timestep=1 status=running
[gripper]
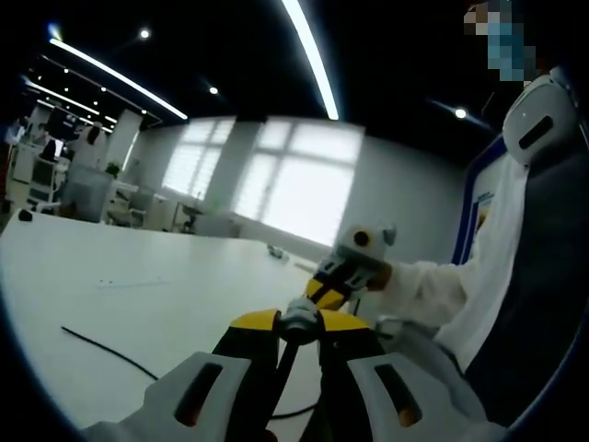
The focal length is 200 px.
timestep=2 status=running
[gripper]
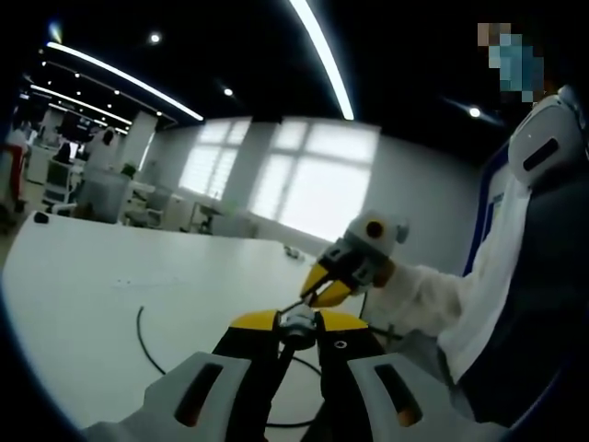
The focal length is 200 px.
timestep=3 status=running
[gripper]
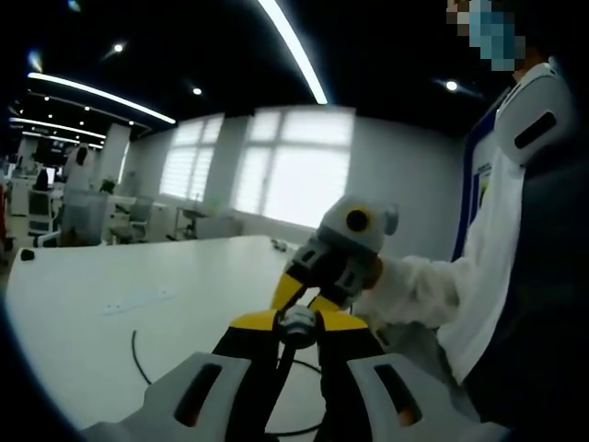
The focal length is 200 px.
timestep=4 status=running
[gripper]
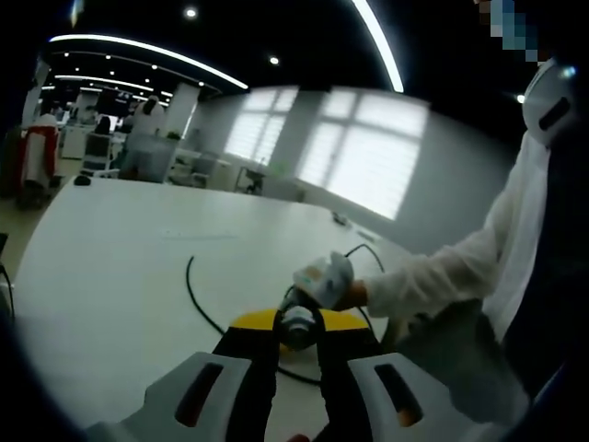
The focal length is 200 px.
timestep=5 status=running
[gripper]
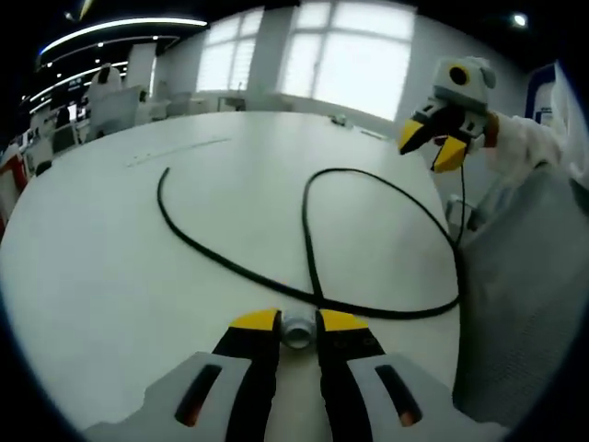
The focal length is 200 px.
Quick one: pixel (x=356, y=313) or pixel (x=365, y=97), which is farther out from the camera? Pixel (x=365, y=97).
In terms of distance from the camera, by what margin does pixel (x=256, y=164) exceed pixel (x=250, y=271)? ~0.20 m.
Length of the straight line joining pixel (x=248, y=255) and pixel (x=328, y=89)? ~2.54 m.
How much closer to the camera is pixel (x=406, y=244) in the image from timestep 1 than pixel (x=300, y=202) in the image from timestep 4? 0.88 m.
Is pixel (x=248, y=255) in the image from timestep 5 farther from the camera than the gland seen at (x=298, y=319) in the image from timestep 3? Yes.
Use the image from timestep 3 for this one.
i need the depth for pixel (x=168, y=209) ~2.84 m.
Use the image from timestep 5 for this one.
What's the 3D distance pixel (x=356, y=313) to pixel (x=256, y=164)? ~0.30 m.
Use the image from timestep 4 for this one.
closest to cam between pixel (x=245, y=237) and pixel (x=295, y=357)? Pixel (x=295, y=357).
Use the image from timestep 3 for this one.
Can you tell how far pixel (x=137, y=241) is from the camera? ~1.93 m.
